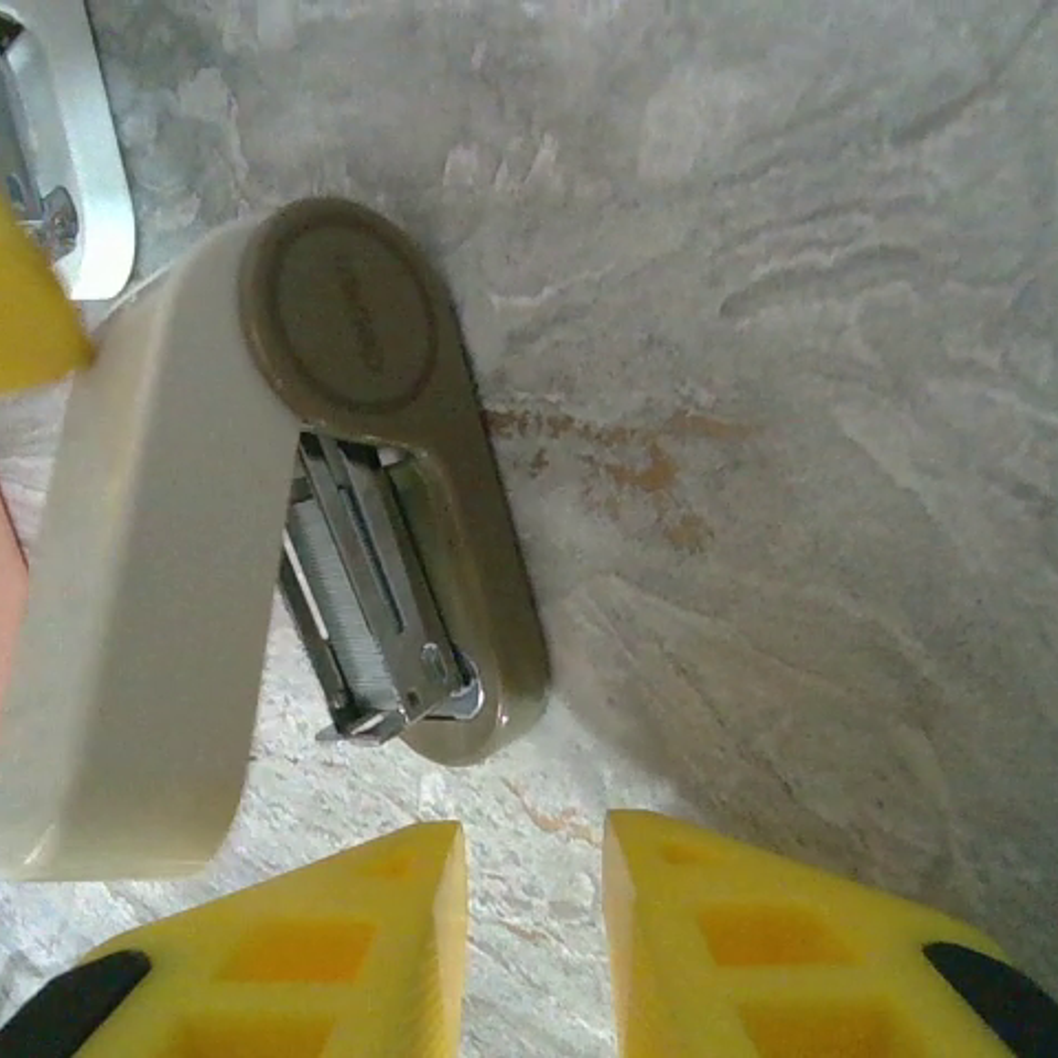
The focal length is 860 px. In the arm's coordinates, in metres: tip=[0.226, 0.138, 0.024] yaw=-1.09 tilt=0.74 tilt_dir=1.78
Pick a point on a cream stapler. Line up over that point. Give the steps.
Cream stapler: at (274, 424)
Spot straight below the gripper: (606, 804)
Offset right in the image ≈ -0.017 m
Offset up in the image ≈ 0.047 m
Image right, in the arm's axes = (cos(yaw), sin(yaw)) = (cos(-1.09), sin(-1.09)) = (0.462, -0.887)
Image up, in the arm's axes = (-sin(yaw), cos(yaw)) = (0.887, 0.462)
Move = offset right · image right + offset up · image up = -0.017 · (0.462, -0.887) + 0.047 · (0.887, 0.462) = (0.034, 0.037) m
New position = tip + move = (0.226, 0.138) + (0.034, 0.037) = (0.260, 0.175) m
Distance to move = √(0.034² + 0.037²) = 0.050 m
Lined up already (within 0.02 m)? 0.050 ≥ 0.02, so no
